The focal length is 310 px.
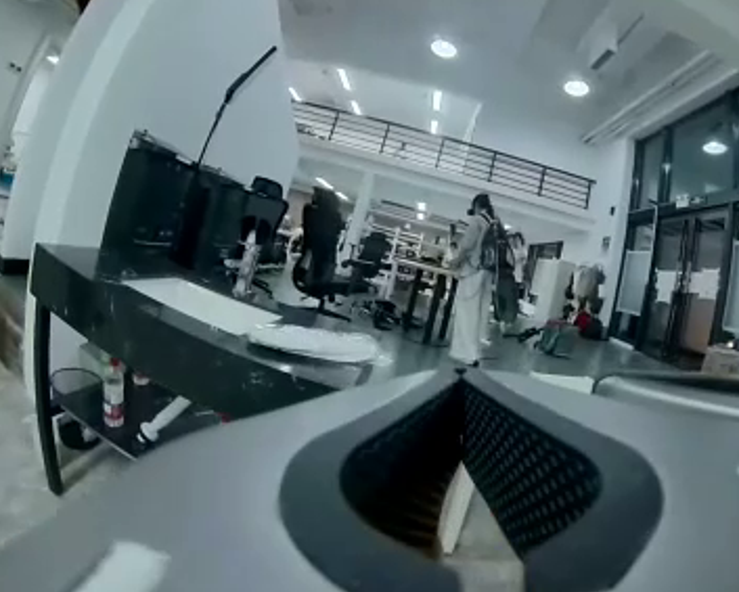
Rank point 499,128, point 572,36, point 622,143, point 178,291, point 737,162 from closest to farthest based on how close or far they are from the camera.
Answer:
point 178,291
point 737,162
point 572,36
point 622,143
point 499,128

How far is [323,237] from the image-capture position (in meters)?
2.441

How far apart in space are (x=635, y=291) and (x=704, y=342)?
1712 mm

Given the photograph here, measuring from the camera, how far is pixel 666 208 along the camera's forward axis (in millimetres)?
3572

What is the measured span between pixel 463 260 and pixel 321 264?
1145mm

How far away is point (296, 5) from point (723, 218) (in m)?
9.003

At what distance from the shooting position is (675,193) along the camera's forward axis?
345.9 cm

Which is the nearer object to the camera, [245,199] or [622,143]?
[245,199]

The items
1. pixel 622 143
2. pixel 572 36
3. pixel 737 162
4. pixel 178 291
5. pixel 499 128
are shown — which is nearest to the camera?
pixel 178 291

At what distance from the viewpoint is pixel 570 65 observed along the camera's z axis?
13.145 feet

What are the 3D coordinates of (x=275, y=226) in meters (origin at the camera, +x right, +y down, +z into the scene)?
(-0.911, -0.628, 3.026)

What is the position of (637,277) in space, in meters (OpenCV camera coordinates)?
(4.639, -0.094, 4.331)

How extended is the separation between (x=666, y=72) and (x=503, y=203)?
3.962m

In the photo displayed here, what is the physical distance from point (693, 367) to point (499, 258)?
3542 mm

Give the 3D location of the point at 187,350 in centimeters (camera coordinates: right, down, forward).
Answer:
(-37.7, 12.2, 66.3)

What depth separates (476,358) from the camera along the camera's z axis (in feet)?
8.643

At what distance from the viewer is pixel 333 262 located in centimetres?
250.9

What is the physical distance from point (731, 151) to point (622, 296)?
10.427 feet

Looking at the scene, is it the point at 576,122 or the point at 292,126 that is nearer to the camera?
the point at 292,126

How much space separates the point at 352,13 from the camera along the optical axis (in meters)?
4.901

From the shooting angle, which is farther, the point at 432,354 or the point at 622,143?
the point at 622,143

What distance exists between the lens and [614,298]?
15.878ft

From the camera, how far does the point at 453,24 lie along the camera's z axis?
168.40 inches
